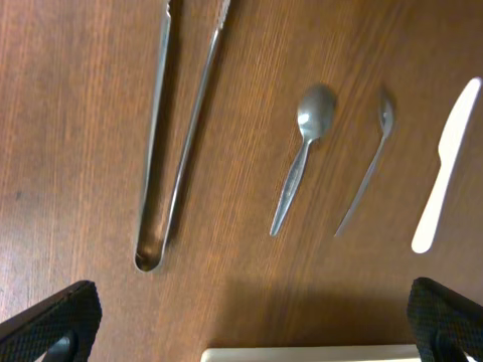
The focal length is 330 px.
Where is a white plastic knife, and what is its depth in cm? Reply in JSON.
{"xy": [462, 110], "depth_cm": 30.3}
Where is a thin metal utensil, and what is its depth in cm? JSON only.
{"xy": [386, 111], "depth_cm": 28.2}
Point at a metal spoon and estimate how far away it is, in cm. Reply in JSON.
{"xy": [317, 106], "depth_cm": 26.2}
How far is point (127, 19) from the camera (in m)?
0.210
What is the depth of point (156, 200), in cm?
24.9
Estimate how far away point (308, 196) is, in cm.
28.4
